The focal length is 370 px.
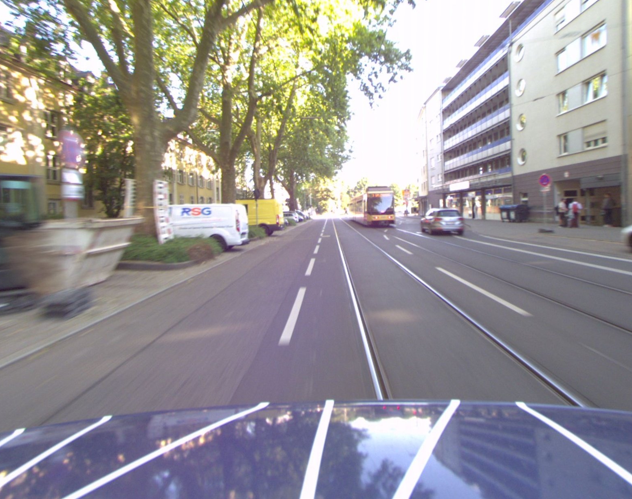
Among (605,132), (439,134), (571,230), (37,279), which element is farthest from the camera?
(439,134)

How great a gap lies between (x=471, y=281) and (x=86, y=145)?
94.7 feet

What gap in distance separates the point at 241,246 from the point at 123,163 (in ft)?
53.9

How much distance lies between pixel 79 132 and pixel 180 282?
18.6m

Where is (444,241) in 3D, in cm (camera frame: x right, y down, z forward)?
(583, -43, 1650)

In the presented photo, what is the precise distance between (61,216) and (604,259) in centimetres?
1272

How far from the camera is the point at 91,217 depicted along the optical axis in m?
27.9

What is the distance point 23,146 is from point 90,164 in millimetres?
5970

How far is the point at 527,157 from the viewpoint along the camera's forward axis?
2756cm

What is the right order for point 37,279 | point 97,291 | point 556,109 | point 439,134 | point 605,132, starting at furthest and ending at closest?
point 439,134
point 556,109
point 605,132
point 97,291
point 37,279

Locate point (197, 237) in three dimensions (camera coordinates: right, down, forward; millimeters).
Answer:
(-4654, -552, 14836)

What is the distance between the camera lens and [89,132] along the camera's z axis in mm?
27230

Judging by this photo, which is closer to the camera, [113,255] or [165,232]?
[113,255]

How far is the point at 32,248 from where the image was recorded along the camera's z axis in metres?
6.52

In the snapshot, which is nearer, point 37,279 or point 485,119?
point 37,279

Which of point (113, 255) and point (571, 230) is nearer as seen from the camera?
point (113, 255)

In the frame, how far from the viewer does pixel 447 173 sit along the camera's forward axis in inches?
1907

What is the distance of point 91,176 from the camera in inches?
946

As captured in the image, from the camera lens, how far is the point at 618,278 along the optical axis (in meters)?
7.50

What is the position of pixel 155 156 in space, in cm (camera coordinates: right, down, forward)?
(-516, -304, 1201)

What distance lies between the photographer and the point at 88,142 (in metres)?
24.6

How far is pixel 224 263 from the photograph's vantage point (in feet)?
42.0

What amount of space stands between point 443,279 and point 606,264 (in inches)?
184
